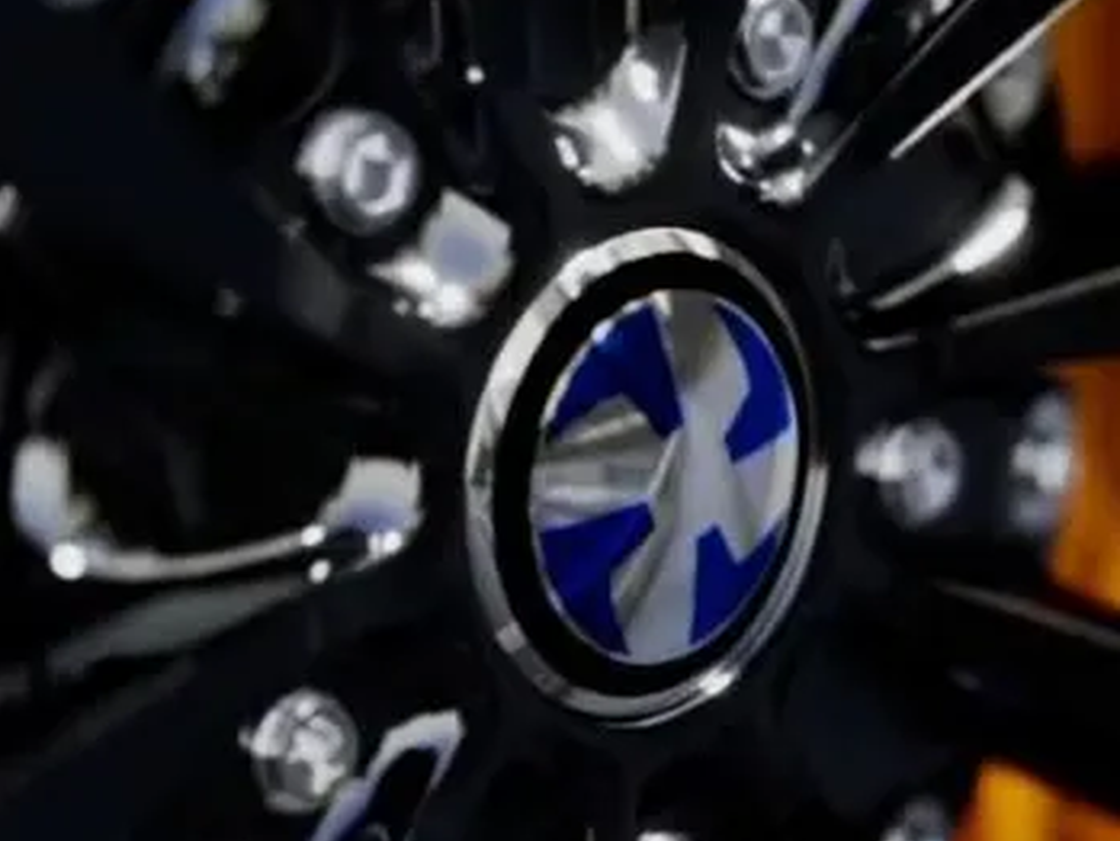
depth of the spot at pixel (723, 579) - 91.7cm
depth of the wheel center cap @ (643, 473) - 89.5cm
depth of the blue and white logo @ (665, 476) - 89.8cm
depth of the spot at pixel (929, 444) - 96.4cm
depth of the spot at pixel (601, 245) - 89.2cm
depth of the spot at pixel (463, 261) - 87.8cm
